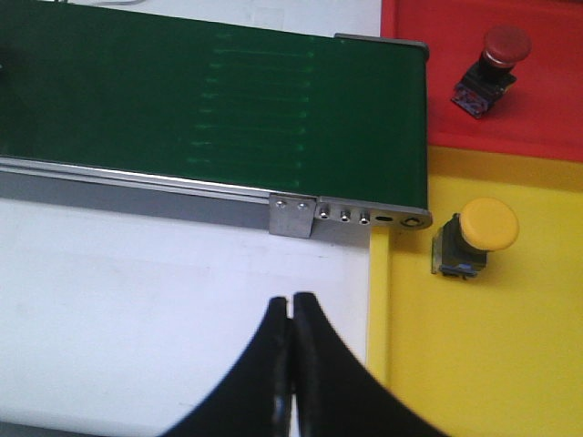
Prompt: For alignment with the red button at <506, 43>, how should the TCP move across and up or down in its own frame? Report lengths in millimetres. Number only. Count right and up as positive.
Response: 172, 67

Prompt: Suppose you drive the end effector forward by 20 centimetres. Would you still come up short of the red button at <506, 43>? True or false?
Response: True

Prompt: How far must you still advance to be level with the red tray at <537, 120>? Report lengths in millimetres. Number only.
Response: 334

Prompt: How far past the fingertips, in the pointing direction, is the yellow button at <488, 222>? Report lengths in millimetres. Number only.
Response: 179

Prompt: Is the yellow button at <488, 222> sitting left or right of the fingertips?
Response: right

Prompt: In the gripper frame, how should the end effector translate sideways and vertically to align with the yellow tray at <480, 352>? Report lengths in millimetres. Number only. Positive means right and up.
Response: 137, -145

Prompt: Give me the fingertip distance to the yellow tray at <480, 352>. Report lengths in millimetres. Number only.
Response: 267

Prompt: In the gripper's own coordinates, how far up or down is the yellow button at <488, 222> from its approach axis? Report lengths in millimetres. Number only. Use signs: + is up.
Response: -43

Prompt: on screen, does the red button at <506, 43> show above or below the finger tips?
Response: Above

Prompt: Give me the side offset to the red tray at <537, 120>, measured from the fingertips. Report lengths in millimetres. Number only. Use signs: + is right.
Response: 231

